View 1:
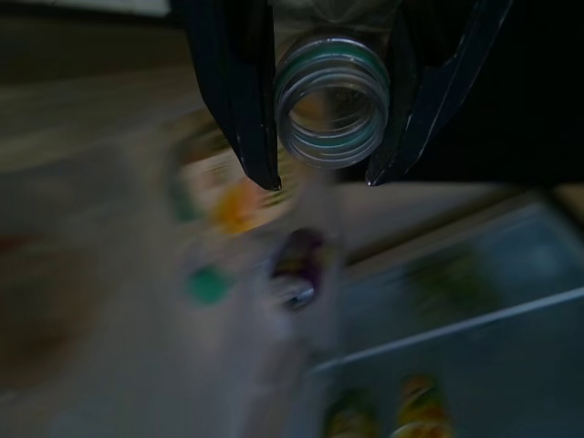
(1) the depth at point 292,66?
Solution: 8.1 cm.
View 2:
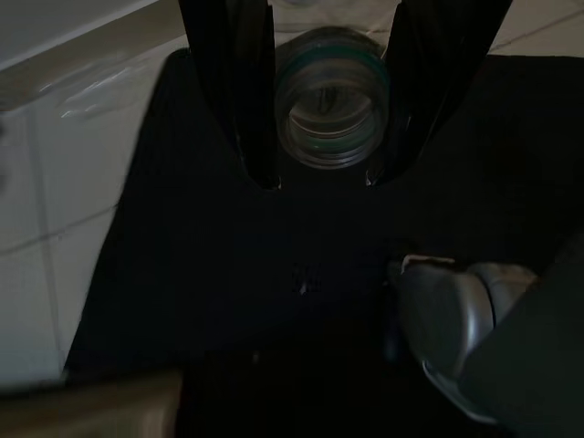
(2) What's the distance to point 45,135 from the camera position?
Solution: 80.4 cm.
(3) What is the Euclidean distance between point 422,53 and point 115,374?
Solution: 71.5 cm.
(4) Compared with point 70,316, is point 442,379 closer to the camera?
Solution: Yes.
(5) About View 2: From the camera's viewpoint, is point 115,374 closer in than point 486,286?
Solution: No.
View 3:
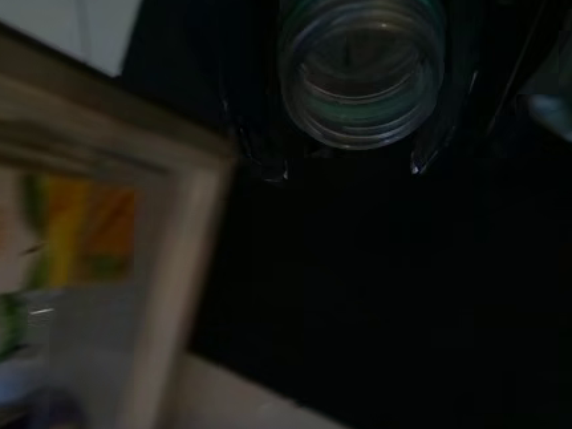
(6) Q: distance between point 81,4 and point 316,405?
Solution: 66.9 cm.
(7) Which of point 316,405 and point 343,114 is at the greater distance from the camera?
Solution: Point 316,405.
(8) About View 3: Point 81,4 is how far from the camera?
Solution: 82.3 cm.
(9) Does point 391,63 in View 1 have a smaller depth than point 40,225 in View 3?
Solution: Yes.
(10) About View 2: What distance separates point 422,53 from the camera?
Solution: 7.4 cm.
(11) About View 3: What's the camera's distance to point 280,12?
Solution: 8.5 cm.
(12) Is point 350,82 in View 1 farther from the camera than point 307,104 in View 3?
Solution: No.
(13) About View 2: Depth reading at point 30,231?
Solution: 73.4 cm.
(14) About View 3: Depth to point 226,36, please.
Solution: 7.5 cm.
